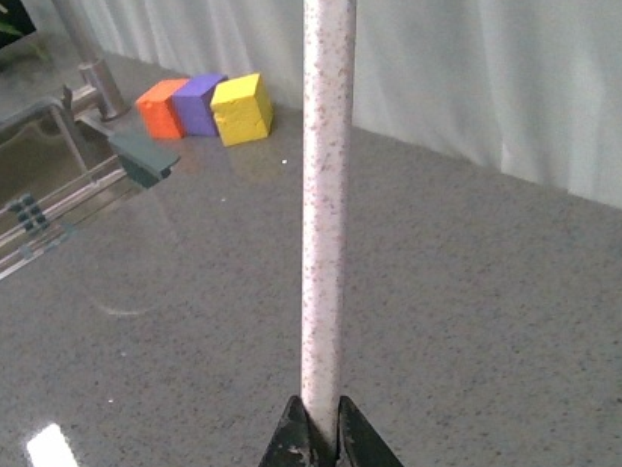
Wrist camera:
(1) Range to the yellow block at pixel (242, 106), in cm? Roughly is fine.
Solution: 74
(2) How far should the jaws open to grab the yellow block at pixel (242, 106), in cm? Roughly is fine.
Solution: 7
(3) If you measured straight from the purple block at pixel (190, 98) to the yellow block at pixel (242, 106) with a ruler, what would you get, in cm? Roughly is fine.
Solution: 8
